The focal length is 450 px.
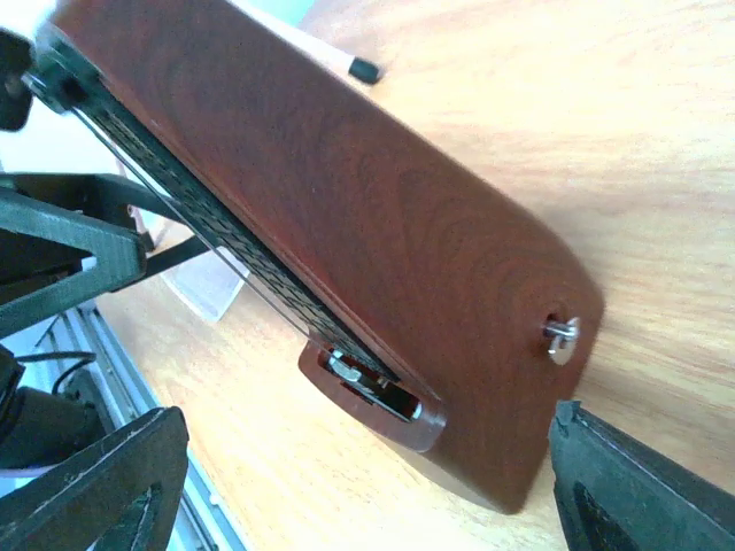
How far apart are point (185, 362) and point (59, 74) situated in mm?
326

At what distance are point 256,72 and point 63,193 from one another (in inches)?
7.33

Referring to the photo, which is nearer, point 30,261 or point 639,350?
point 639,350

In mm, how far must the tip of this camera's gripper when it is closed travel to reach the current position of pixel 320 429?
169

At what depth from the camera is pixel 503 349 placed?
15.0 centimetres

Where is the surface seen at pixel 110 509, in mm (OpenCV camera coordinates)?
(-40, 37, 71)

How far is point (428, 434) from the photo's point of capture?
0.14 metres

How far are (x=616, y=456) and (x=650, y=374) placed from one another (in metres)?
0.12

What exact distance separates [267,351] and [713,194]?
26.8 centimetres

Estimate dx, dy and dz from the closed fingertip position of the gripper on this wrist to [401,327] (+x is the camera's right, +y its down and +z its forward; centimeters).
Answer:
(0.9, -1.9, 2.8)

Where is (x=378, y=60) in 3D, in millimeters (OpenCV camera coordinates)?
(14, -214, 454)

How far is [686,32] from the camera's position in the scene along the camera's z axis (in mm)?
242

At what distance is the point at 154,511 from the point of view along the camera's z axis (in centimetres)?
8.4

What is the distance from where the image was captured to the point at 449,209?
12.8cm

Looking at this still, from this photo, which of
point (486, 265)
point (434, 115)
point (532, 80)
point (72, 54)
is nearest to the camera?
point (72, 54)

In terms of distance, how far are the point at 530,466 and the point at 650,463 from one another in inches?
4.45

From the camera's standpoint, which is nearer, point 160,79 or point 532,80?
point 160,79

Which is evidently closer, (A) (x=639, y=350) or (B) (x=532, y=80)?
(A) (x=639, y=350)

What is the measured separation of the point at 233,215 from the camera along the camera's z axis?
103mm

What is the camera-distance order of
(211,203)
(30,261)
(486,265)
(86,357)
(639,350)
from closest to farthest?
1. (211,203)
2. (486,265)
3. (639,350)
4. (30,261)
5. (86,357)

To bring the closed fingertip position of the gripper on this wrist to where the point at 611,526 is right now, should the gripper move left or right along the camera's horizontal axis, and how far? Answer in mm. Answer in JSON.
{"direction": "right", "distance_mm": 42}

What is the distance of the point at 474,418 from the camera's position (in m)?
0.15

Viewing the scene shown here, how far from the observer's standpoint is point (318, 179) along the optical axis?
105 mm

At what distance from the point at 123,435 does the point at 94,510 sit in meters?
0.01

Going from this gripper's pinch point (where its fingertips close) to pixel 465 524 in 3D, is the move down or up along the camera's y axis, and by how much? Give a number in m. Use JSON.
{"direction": "down", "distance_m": 0.069}

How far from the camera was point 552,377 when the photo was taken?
0.17m

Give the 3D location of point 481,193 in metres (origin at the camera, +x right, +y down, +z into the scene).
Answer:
(0.035, -0.024, 0.135)
